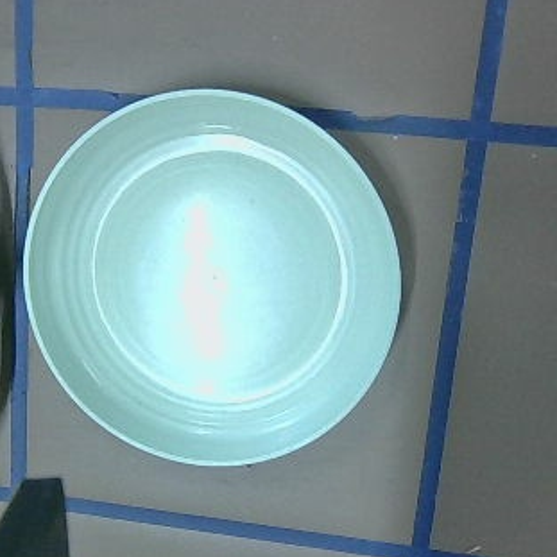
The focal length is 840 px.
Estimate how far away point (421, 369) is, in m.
0.447
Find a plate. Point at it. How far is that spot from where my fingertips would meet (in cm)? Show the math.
Where the fingertips would meet: pixel (315, 495), depth ≈ 15.9 cm
Plate: pixel (212, 267), depth ≈ 44.4 cm
Ahead = object depth − fingertip depth = 44.4 − 15.9 = 28.5 cm
Right of the fingertips ≈ -3.4 cm
Down from the fingertips ≈ -5.1 cm
Straight-line distance = √(ahead² + right² + down²) = √(28.5² + (-3.4)² + (-5.1)²) = 29.2 cm
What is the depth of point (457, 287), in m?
0.434
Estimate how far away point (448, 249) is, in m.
0.431
